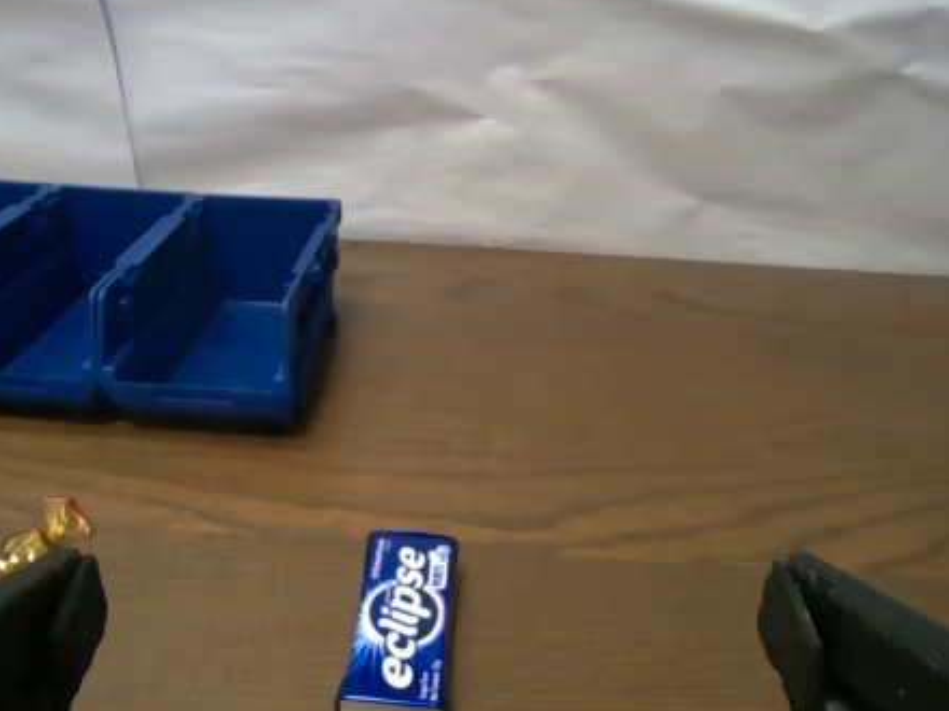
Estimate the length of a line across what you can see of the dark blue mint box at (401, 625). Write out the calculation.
Physical span: about 3.5 cm
Edge pixels: (356, 622), (451, 629)
Span in pixels = sqrt((451 - 356)^2 + (629 - 622)^2) = 95 px
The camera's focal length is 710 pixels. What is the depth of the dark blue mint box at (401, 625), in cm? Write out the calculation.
Distance from the camera = focal length * physical span / span in pixels = 710 * 3.5 / 95 = 26.2 cm
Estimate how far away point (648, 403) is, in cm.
43.1
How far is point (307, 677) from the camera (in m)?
0.265
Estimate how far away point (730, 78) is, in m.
0.535
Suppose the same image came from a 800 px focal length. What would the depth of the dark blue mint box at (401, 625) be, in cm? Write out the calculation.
Distance from the camera = focal length * physical span / span in pixels = 800 * 3.5 / 95 = 29.5 cm
